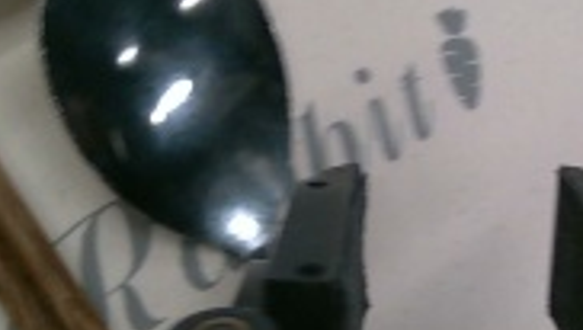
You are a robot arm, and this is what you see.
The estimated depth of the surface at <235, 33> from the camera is 11.0 centimetres.
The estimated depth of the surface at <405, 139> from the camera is 13.0 centimetres.
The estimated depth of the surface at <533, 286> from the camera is 13.2 centimetres.
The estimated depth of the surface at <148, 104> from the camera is 10.5 centimetres.
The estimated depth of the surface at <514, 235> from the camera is 13.3 centimetres.
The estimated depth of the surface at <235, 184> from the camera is 11.2 centimetres.
